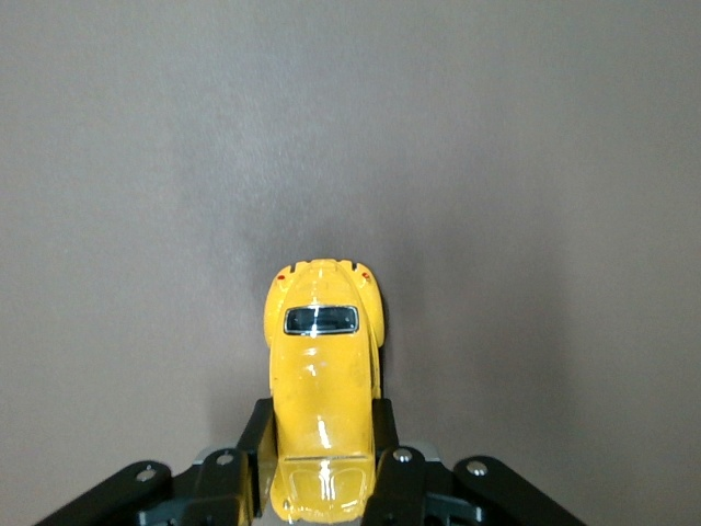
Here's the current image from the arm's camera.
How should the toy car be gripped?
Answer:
Gently by its sides, without scratching the paint
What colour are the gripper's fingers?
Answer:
Mostly black
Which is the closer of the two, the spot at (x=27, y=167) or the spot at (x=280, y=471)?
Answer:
The nearer one is the spot at (x=280, y=471).
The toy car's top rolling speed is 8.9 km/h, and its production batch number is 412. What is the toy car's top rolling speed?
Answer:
8.9 km/h
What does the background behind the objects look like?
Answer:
It is a plain, smooth grey surface with soft shadows.
